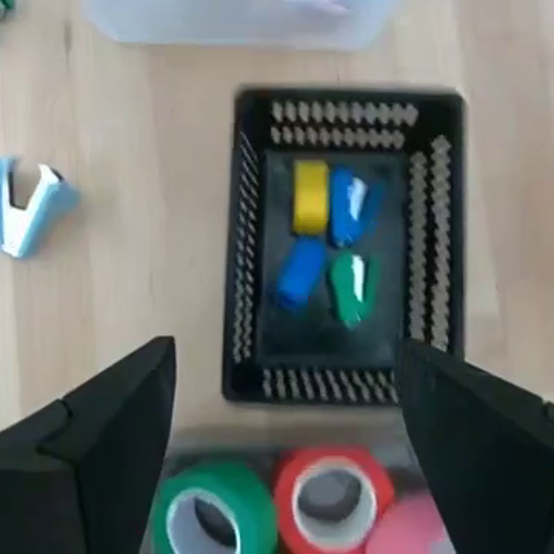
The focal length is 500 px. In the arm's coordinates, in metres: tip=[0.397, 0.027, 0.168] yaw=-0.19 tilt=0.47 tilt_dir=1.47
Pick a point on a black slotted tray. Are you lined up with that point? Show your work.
Black slotted tray: pixel (299, 360)
Spot straight below the gripper: (275, 339)
Error right in the picture ≈ 0.013 m
Error up in the picture ≈ -0.013 m
Picture right, in the arm's axes = (cos(yaw), sin(yaw)) = (cos(-0.19), sin(-0.19)) = (0.982, -0.189)
Picture up, in the arm's axes = (-sin(yaw), cos(yaw)) = (0.189, 0.982)
Move = error right × picture right + error up × picture up = 0.013 × (0.982, -0.189) + (-0.013) × (0.189, 0.982) = (0.010, -0.015) m
Target = tip + move = (0.397, 0.027) + (0.010, -0.015) = (0.407, 0.012) m
Distance to move = √(0.010² + (-0.015)²) = 0.018 m
Lined up (within 0.02 m)? 0.018 < 0.02, so yes
